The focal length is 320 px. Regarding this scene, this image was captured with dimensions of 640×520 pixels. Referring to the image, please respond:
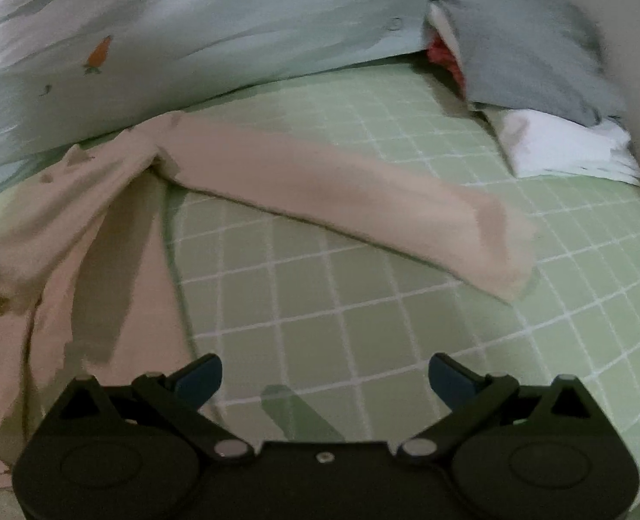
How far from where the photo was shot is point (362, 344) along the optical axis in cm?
17.5

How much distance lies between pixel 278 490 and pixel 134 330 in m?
0.197

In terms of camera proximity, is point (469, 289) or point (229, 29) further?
point (229, 29)

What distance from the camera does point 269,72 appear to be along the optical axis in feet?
1.435

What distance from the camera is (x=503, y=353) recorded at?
0.160 meters

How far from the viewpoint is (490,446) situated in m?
0.048

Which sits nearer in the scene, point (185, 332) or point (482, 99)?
point (185, 332)

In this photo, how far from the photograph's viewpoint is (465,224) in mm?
225

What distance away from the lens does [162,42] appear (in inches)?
13.14

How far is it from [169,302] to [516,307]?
235 millimetres

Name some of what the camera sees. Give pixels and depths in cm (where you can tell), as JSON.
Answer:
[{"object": "pink garment", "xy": [63, 245]}, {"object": "sheet", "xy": [407, 322], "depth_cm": 18.1}]

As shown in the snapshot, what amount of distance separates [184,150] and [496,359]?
1.234 ft

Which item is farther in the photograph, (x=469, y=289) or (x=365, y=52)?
(x=365, y=52)

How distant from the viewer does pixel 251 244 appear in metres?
0.234

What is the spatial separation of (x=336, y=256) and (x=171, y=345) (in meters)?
0.125

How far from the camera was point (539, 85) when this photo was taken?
0.238 meters

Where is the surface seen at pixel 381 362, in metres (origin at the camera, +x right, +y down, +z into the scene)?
(0.033, 0.056, 0.167)

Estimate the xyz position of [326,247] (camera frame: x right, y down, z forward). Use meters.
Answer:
(0.005, -0.008, 0.224)
